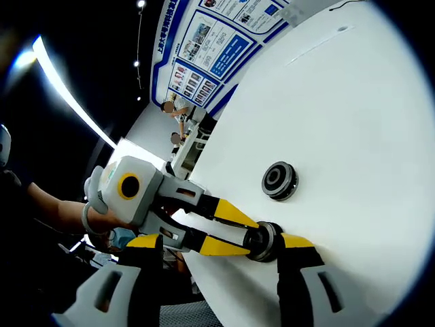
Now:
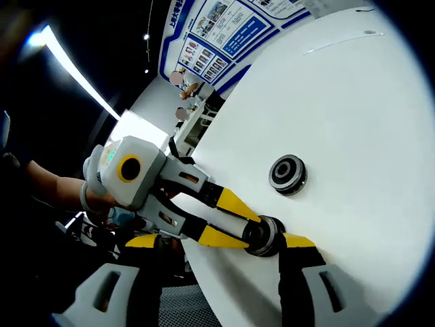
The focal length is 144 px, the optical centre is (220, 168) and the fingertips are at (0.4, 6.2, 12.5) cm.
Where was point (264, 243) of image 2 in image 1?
[265, 247]
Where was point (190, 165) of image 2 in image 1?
[186, 181]
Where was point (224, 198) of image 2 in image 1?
[221, 208]
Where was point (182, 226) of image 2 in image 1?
[183, 239]
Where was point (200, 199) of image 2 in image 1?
[198, 213]
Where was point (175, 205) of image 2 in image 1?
[174, 221]
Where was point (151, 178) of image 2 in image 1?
[150, 195]
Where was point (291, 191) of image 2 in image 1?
[284, 195]
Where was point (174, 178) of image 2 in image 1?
[172, 194]
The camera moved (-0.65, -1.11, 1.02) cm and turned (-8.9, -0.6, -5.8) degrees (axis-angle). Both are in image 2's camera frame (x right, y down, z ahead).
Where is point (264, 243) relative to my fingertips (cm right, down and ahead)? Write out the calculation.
Same point in image 1: (265, 247)
Lens distortion: large, but it has little effect on this depth
With the camera's turn undone = (265, 247) rotated by (8.9, 0.6, 5.8) degrees = (257, 224)
Disparity in y = 224 - 243 = -19 px
Pixels from centre = 224 - 168 = 56 px
Depth = (focal length * move down - pixels from centre * move ahead) / disparity = (144 * (-1.11) - 56 * 1.02) / (-19) = (-159.84 - 57.12) / (-19) = -216.96 / (-19) = 11.4 cm
Right of the camera: about 4.1 cm
Down from the camera: about 6.8 cm
Offset = (right, down, depth) - fingertips = (4.1, 6.8, 11.4) - (0.4, 6.2, 12.5) = (3.7, 0.6, -1.1) cm
Would the fingertips close on that exact spot? maybe
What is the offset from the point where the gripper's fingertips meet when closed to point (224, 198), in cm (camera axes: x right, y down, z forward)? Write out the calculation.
Same point in image 1: (221, 208)
Lens distortion: small
With the camera's turn undone = (221, 208) rotated by (8.9, 0.6, 5.8) degrees = (220, 185)
Disparity in y = 185 - 198 = -13 px
Pixels from centre = 185 - 168 = 17 px
Depth = (focal length * move down - pixels from centre * move ahead) / disparity = (144 * (-1.11) - 17 * 1.02) / (-13) = (-159.84 - 17.34) / (-13) = -177.18 / (-13) = 13.6 cm
Right of the camera = (x - centre x) * depth / focal length = (224 - 220) * 13.6 / 144 = 0.4 cm
Down from the camera = (y - centre y) * depth / focal length = (198 - 168) * 13.6 / 144 = 2.8 cm
Offset = (right, down, depth) - fingertips = (0.4, 2.8, 13.6) - (0.4, 6.2, 12.5) = (0.0, -3.4, 1.1) cm
Would the fingertips close on that exact spot? no
